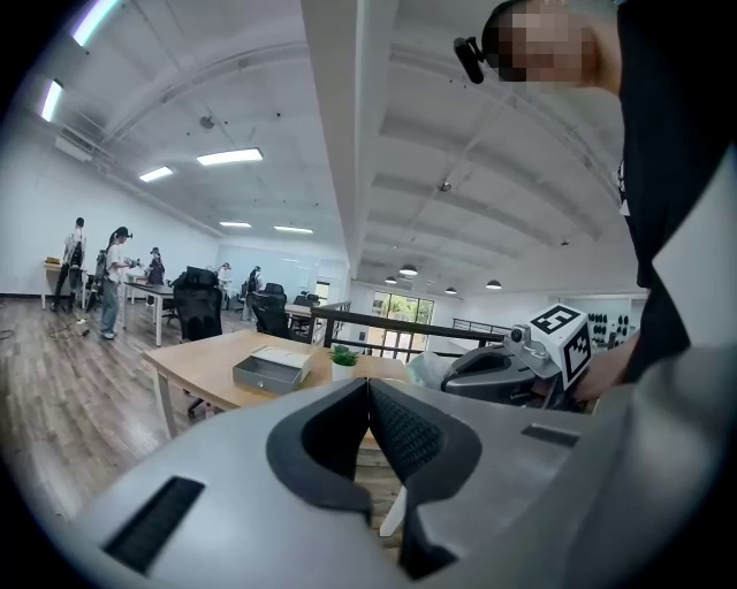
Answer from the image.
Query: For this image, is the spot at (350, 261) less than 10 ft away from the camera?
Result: no
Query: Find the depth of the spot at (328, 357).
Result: roughly 3.4 ft
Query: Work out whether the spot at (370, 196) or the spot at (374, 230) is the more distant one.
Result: the spot at (374, 230)
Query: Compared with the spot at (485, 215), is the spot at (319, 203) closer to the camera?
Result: no
